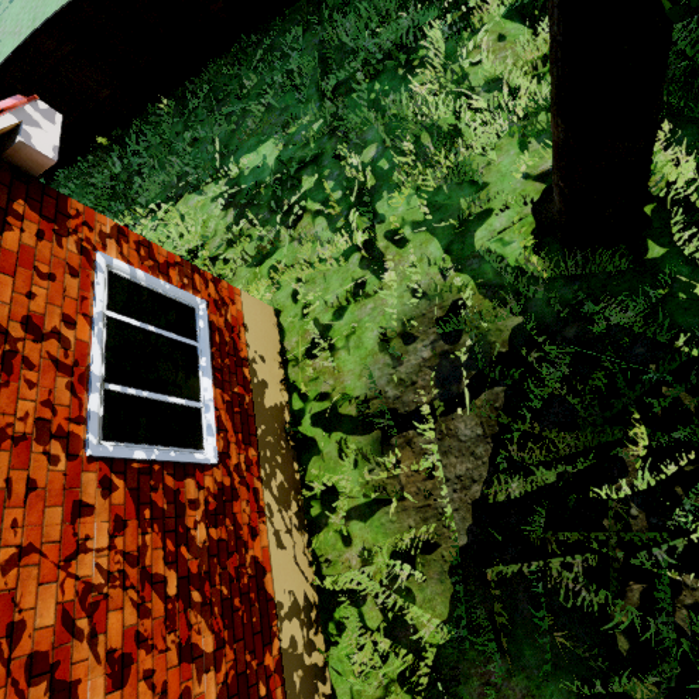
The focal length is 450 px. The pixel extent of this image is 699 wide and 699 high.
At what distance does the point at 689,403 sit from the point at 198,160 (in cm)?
917

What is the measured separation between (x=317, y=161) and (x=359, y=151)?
2.70ft

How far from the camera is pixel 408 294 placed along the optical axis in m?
6.04

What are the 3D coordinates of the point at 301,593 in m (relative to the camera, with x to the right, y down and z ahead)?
(-0.53, 2.77, 5.36)

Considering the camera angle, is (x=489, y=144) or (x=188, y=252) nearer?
(x=489, y=144)

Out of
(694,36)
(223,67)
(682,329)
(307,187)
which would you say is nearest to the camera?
(682,329)

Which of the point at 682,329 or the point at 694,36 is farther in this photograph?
the point at 694,36

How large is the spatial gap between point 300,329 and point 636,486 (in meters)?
4.61

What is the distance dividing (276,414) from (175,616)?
104 inches

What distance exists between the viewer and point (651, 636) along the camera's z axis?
3.94 m

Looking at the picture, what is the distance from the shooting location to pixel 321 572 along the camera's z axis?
563 centimetres

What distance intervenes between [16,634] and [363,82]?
806cm

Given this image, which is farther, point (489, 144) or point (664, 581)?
point (489, 144)

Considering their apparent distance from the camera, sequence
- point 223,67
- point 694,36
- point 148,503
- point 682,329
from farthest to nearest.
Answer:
point 223,67, point 694,36, point 682,329, point 148,503

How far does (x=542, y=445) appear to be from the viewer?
4753 mm

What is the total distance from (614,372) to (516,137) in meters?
3.41

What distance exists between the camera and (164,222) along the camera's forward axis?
903 cm

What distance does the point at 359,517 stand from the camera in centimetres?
557

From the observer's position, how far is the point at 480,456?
199 inches

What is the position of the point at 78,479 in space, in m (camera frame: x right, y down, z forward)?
(-2.06, 0.98, 3.65)

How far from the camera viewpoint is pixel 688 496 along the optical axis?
404cm

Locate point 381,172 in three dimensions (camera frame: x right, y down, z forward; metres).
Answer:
(0.51, -2.75, 6.83)

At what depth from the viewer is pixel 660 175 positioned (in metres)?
4.87
